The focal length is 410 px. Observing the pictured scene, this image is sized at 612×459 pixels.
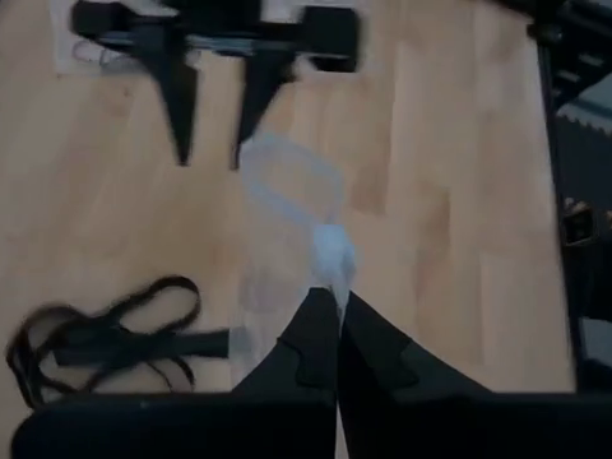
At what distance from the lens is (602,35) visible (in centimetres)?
74.0

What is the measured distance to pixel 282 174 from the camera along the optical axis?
1.504ft

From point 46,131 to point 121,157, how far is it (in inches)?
2.96

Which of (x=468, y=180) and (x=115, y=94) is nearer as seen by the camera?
(x=115, y=94)

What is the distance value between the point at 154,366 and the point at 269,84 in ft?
0.818

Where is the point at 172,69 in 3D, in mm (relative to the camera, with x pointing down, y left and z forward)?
(-102, 85, 260)

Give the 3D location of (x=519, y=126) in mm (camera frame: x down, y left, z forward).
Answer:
(-149, -311, 606)

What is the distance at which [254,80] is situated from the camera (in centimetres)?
25.8

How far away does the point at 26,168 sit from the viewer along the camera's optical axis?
1.249 ft

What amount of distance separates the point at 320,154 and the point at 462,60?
12.14 inches

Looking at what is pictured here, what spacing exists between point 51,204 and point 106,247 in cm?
6.6

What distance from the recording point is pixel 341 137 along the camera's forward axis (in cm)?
50.3

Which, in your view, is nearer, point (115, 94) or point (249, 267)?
point (249, 267)

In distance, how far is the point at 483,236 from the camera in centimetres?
50.9

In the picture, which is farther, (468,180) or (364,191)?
(468,180)

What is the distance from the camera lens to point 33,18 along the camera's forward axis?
44.3cm

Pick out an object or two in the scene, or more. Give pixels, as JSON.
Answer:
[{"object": "clear bag", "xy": [330, 270]}]

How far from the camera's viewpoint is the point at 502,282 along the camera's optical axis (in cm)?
49.1
